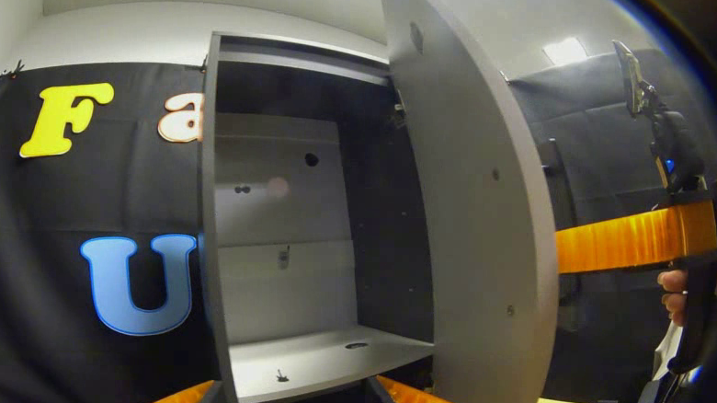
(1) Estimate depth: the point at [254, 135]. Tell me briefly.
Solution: Roughly 68.5 centimeters from the viewpoint.
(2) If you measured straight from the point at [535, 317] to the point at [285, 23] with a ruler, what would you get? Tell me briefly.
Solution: They're about 181.7 centimeters apart.
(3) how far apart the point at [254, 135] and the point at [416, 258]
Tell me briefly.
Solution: My estimate is 49.8 centimeters.
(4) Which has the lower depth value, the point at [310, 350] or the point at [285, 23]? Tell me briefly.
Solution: Should be the point at [310, 350].
